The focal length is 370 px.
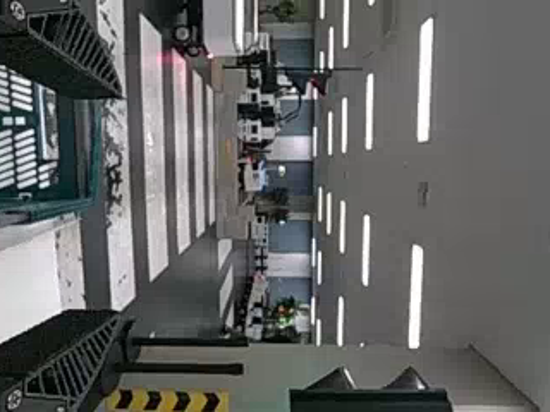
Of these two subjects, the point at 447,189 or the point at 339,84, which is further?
the point at 339,84

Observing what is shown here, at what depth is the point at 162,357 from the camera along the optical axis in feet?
9.694

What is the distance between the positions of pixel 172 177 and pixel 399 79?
124.09 inches

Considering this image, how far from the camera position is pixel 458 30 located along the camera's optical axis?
10.952 feet

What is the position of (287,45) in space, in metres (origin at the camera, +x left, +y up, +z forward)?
(-0.453, 5.787, 13.370)

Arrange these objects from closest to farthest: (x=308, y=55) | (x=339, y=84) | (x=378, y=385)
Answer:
(x=378, y=385)
(x=339, y=84)
(x=308, y=55)

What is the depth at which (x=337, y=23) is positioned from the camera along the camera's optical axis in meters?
9.166

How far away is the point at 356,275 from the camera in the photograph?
285.46 inches

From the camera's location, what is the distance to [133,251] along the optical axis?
280.8 centimetres

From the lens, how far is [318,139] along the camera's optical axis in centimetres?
1265.9

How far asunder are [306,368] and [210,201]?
371.6cm

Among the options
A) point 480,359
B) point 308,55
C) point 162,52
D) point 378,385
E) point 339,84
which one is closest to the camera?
point 378,385

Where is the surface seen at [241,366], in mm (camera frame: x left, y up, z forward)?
(214, -1020, 2354)

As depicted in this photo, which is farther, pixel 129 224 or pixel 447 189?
pixel 447 189

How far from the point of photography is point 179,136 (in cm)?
410.9

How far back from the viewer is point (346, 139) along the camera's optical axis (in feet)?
26.830

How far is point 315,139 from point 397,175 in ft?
29.156

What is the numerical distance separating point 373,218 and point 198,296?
2.999m

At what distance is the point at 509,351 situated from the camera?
260.7 centimetres

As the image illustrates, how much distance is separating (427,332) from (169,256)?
2791 mm

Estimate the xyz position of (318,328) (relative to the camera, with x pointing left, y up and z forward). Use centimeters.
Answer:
(-133.5, -378.3, 1153.0)

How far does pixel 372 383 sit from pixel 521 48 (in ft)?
8.014
